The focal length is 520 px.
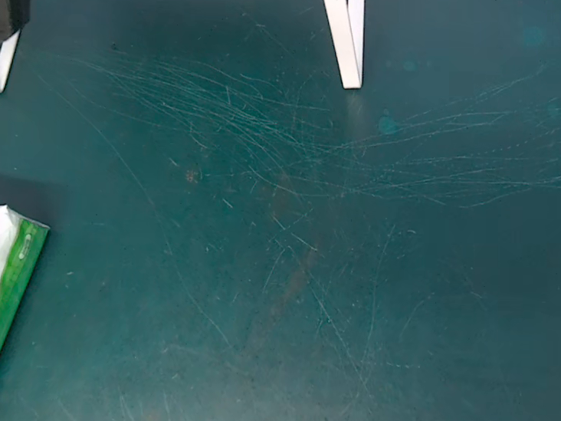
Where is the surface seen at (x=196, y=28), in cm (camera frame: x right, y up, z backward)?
(-6.5, 13.4, -40.4)

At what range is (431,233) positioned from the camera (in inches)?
12.78

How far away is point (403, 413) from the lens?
0.975 ft

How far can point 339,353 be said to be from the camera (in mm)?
314

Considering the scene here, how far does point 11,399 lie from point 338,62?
0.977 ft

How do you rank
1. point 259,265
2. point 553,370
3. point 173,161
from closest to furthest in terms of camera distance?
point 553,370
point 259,265
point 173,161

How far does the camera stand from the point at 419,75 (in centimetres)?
35.8

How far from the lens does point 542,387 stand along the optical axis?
0.945ft

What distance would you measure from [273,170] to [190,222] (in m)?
0.066

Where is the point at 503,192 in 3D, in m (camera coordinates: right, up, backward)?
(0.143, 0.012, -0.323)

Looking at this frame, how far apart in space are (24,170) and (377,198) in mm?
261

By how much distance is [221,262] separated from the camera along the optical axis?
0.344 metres

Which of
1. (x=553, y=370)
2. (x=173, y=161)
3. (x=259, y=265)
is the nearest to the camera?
(x=553, y=370)

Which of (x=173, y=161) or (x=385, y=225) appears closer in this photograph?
(x=385, y=225)

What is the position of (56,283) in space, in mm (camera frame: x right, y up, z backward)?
(-152, -46, -360)

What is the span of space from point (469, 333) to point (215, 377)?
155 mm

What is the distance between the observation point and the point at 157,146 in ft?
1.242

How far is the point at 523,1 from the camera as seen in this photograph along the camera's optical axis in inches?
14.20

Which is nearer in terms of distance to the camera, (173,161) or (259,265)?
(259,265)

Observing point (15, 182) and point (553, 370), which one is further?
point (15, 182)

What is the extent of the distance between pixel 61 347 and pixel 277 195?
16.9 cm

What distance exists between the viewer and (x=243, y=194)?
1.166ft

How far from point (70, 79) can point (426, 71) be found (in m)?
0.273
